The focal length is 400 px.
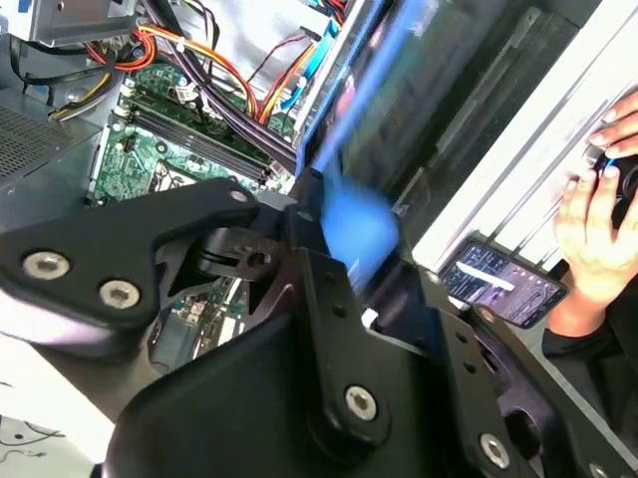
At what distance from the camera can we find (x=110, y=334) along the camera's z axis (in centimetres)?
6.2

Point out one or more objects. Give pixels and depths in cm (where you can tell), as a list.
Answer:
- disk (365, 214)
- motherboard (163, 150): 38.6 cm

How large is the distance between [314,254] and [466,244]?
1.309 ft

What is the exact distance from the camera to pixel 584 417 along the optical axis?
0.297 ft

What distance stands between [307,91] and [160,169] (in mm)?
189

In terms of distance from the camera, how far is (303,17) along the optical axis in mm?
342

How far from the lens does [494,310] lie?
0.503 m

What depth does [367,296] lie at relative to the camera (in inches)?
5.26

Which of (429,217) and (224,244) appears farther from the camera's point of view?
(429,217)

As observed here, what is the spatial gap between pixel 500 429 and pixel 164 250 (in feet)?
0.247

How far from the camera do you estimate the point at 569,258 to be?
0.450 m

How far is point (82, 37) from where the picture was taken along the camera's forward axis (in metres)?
0.250

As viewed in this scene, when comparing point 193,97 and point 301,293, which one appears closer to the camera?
point 301,293

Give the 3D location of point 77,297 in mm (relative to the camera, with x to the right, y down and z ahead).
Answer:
(-38, 10, 62)

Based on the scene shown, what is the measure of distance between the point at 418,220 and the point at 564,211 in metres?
0.271

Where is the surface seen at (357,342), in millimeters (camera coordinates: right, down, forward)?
(8, 20, 76)

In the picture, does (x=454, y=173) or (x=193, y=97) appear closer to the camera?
(x=454, y=173)

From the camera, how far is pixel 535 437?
90 mm
